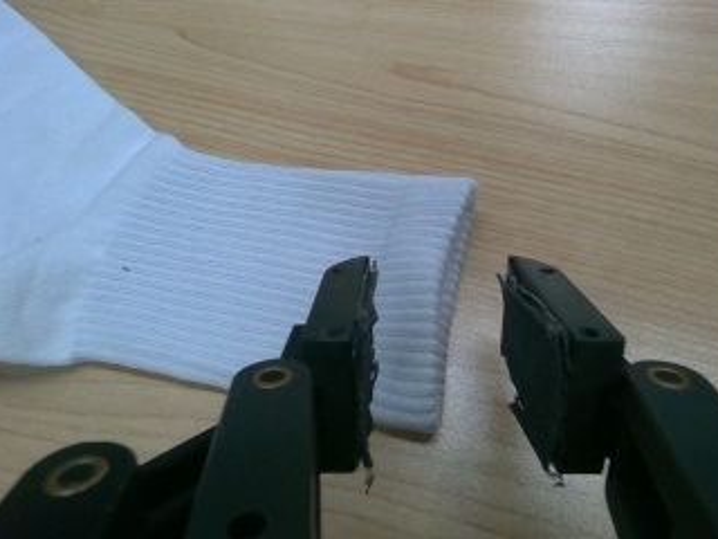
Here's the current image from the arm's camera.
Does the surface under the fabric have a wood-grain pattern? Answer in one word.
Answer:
Yes
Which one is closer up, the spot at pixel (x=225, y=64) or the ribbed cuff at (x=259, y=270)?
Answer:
Of the ribbed cuff at (x=259, y=270) and the spot at pixel (x=225, y=64), the one nearer the lens is the ribbed cuff at (x=259, y=270).
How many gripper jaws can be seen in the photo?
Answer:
There are two gripper jaws.
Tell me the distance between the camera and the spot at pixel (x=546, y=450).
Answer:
Looking through the camera, the spot at pixel (x=546, y=450) is about 7.7 cm away.
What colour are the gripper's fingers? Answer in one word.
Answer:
Black
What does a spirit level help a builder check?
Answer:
A spirit level helps check whether a surface is perfectly horizontal or vertical.
